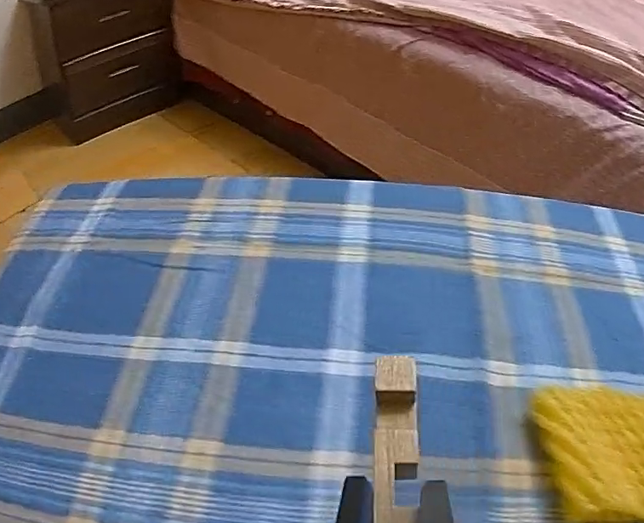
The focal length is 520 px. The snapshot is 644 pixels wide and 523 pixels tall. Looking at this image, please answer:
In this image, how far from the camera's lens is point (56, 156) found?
150.8 centimetres

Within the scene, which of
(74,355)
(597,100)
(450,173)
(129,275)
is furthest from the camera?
(450,173)

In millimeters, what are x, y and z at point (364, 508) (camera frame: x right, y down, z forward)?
(8, 51, 99)

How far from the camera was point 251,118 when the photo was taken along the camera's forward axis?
1476mm

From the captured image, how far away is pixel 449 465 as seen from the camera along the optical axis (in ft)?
0.556

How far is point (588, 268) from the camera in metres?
0.254

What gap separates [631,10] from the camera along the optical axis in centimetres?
130.1

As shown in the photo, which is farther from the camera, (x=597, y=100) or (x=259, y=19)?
(x=259, y=19)

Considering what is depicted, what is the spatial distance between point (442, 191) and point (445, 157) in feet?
2.290

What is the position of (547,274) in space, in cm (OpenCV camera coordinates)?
(11.4, 0.4, 24.9)

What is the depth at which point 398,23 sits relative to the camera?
3.215 ft

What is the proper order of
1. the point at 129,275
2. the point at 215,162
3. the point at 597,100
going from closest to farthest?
the point at 129,275
the point at 597,100
the point at 215,162

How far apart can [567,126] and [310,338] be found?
2.337 ft

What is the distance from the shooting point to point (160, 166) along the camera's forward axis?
141.2cm

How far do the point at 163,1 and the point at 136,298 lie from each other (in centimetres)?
155.2

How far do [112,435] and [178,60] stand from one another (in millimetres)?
1673

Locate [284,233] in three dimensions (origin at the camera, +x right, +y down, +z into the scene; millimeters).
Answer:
(-19, -15, 270)

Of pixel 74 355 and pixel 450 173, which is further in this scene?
pixel 450 173

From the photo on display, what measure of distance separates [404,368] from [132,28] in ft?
5.415

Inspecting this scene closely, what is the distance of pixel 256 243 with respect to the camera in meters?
0.264

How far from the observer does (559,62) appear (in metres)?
0.785

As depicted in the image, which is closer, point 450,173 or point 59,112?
point 450,173

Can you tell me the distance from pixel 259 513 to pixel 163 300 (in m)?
0.113
